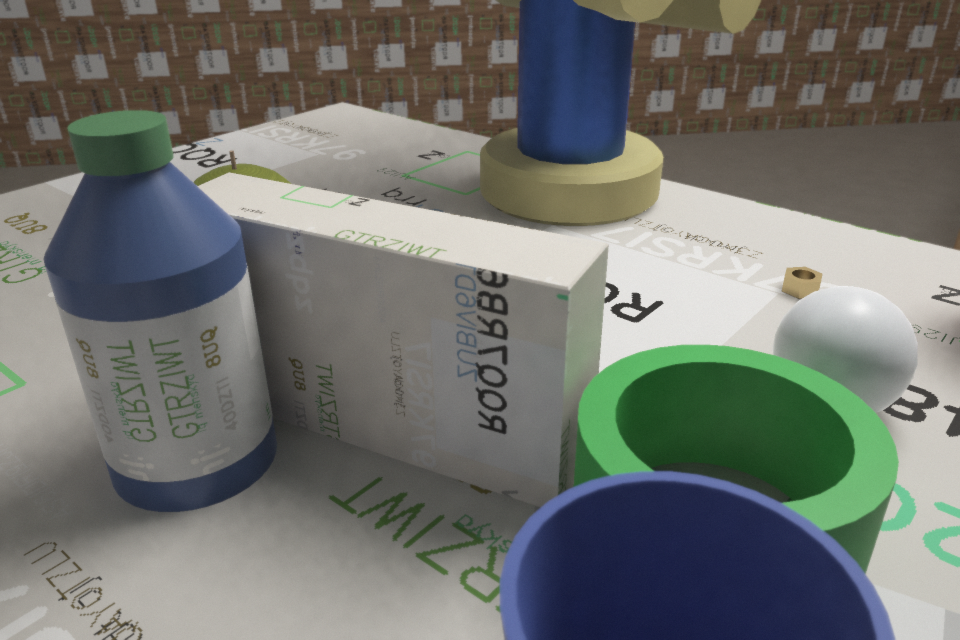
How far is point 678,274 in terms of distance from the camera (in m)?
0.47

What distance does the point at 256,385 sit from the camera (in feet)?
1.00

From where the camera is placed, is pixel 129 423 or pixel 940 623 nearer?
pixel 940 623

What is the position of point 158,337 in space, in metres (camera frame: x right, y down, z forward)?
(-0.107, 0.006, 0.266)

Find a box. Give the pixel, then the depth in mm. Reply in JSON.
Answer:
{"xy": [423, 331], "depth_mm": 288}

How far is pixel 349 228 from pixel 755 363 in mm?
158

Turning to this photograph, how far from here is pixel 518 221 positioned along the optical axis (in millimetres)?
544

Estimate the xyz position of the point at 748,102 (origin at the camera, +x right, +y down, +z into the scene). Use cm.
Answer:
(103.6, -83.9, 308.1)

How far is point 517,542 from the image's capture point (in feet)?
0.51

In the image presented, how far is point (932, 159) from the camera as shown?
9.257 feet

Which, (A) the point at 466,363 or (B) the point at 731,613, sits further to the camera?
(A) the point at 466,363

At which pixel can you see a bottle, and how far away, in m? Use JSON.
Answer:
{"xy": [160, 321], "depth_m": 0.263}

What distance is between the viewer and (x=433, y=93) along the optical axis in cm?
290.2

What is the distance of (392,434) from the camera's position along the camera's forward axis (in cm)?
32.1

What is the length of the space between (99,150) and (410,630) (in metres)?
0.18

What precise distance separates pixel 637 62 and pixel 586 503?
3.00 m

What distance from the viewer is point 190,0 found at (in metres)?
2.64

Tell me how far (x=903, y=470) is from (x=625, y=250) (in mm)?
224

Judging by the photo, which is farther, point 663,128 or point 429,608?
point 663,128
